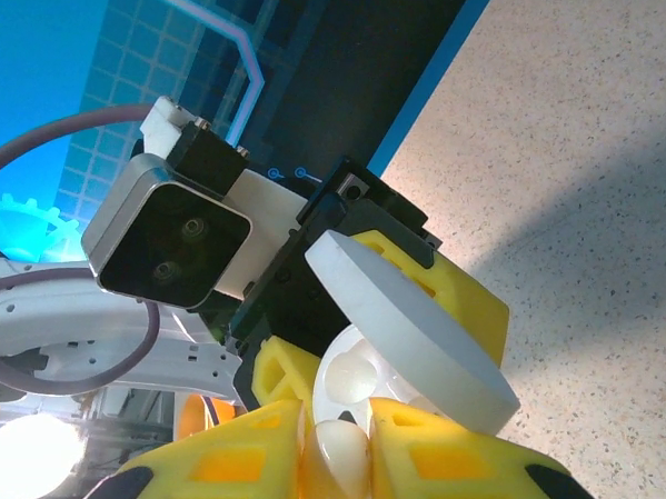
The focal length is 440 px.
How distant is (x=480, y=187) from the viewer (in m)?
0.467

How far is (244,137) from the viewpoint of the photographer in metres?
0.649

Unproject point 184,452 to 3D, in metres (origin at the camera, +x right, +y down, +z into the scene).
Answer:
(-0.023, 0.032, 0.067)

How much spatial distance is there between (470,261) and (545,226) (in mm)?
84

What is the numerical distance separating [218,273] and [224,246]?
0.44 inches

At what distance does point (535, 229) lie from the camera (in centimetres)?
39.1

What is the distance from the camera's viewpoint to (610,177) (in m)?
0.346

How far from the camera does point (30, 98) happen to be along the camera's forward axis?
554mm

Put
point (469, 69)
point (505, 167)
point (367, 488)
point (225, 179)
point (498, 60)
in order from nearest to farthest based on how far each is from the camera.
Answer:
point (367, 488) → point (225, 179) → point (505, 167) → point (498, 60) → point (469, 69)

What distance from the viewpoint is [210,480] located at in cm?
6.7

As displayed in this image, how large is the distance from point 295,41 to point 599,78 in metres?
0.381

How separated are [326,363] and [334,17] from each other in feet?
1.904

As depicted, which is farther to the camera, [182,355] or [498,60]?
[498,60]

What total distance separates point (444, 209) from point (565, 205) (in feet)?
0.501

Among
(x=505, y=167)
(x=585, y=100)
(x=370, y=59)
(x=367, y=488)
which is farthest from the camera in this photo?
(x=370, y=59)

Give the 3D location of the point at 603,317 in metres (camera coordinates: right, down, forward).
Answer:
(0.198, 0.050, 0.316)

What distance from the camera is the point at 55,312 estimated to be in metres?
0.328

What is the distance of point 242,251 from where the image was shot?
0.177 m

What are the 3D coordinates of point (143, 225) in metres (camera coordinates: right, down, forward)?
(-0.057, -0.007, 0.130)

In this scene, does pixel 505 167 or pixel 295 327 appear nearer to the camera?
pixel 295 327

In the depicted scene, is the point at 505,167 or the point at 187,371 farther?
the point at 505,167

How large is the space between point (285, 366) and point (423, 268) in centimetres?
5.7

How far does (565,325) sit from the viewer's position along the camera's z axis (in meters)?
0.339
